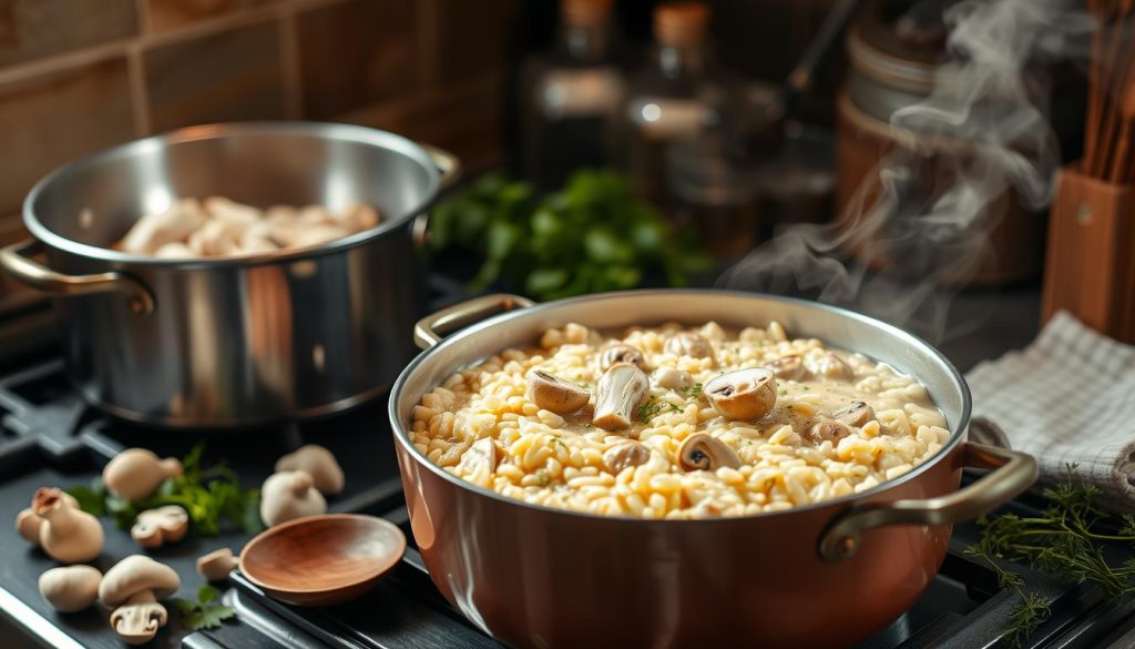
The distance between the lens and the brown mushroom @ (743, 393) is 999 millimetres.
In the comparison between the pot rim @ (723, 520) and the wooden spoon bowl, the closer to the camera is the pot rim.
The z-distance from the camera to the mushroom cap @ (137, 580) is 1058 millimetres.
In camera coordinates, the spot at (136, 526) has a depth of 1131 millimetres.
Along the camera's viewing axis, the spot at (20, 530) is 1122 millimetres out.
